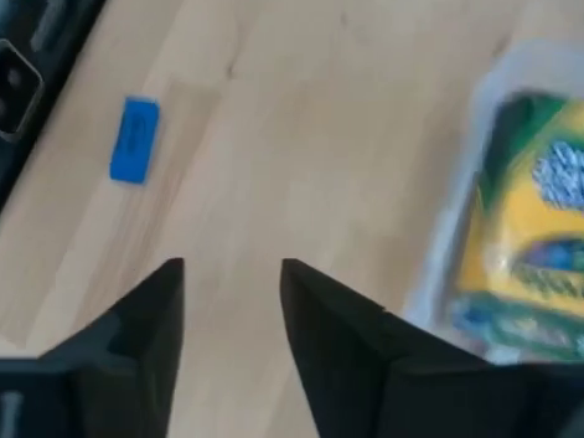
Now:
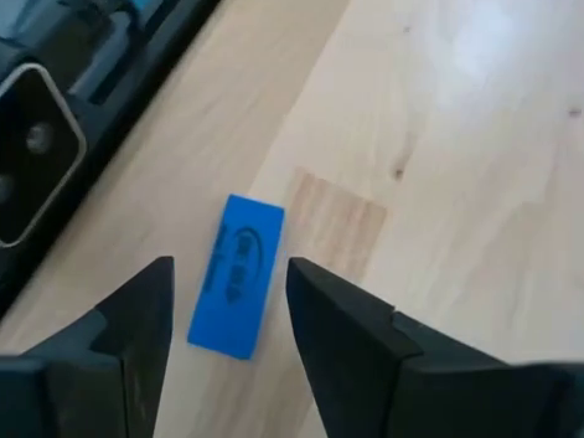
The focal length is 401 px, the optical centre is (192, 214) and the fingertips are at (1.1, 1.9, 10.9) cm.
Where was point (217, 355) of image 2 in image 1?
[125, 184]
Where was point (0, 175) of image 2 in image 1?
out of view
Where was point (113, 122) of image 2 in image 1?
[61, 60]
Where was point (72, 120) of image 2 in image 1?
[31, 65]
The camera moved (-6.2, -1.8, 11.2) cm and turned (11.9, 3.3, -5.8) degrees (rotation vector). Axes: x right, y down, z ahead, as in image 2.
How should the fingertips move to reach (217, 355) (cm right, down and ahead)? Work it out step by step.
In image 1: (125, 184)
Lens distortion: small
With the camera's turn undone = (125, 184) rotated by (-11.9, -3.3, 5.8) degrees = (100, 260)
Parallax in x = 100 - 217 = -117 px
Pixels from centre = 100 - 192 = -92 px
Depth = (focal length * move right - pixels from centre * move ahead) / parallax = (401 * (-6.2) - (-92) * 11.2) / (-117) = (-2486.2 - (-1030.4)) / (-117) = -1455.8 / (-117) = 12.4 cm
Right of the camera = (x - centre x) * depth / focal length = (217 - 192) * 12.4 / 401 = 0.8 cm
Down from the camera = (y - centre y) * depth / focal length = (355 - 214) * 12.4 / 401 = 4.4 cm
Offset = (right, down, depth) - fingertips = (0.8, 4.4, 12.4) - (1.1, 1.9, 10.9) = (-0.3, 2.5, 1.5) cm
If I closed now, would that point be between the fingertips? no
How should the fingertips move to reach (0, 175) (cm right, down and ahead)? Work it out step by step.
In image 1: out of view, so can't triangulate
Estimated depth: about 10.5 cm
Right of the camera = (x - centre x) * depth / focal length = (0 - 192) * 10.5 / 401 = -5.0 cm
Down from the camera = (y - centre y) * depth / focal length = (175 - 214) * 10.5 / 401 = -1.0 cm
Offset = (right, down, depth) - fingertips = (-5.0, -1.0, 10.5) - (1.1, 1.9, 10.9) = (-6.1, -2.9, -0.4) cm
If I closed now, would that point be between the fingertips? no
